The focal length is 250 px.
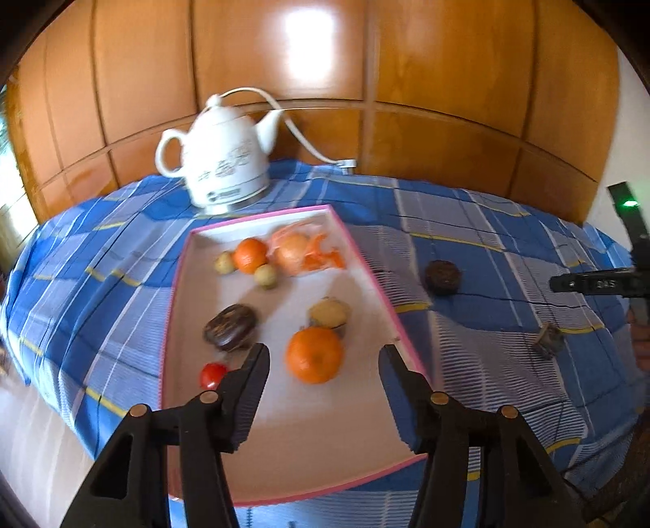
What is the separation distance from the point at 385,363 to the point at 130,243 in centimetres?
42.7

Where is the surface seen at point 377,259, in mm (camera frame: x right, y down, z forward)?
(63, -27, 286)

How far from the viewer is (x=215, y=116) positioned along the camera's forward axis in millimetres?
302

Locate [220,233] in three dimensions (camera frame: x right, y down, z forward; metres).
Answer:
(-0.134, -0.066, 0.305)

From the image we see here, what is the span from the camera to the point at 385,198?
1.363 feet

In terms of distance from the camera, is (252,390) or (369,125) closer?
(252,390)

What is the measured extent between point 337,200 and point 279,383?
29.3 centimetres

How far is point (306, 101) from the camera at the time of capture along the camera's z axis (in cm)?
42.0

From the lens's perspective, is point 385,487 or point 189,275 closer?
point 385,487

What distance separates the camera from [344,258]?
0.28 metres

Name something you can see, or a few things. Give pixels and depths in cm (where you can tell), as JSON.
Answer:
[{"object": "red tomato", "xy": [213, 374], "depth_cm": 16.2}, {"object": "pink-rimmed white tray", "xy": [367, 264]}, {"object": "small brown scrap", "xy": [549, 340]}, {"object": "dark brown fruit", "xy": [230, 327], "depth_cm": 18.2}, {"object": "cut fruit", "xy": [330, 314], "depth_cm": 19.8}, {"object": "white kettle", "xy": [228, 166], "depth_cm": 33.2}]

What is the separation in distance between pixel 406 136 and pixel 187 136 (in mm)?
427

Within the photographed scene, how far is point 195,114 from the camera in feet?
1.44

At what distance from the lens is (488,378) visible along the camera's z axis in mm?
162

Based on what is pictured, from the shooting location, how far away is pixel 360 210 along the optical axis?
0.36m

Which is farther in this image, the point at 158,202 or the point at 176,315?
the point at 158,202

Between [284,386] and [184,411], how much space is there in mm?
124

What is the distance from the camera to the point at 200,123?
304 millimetres
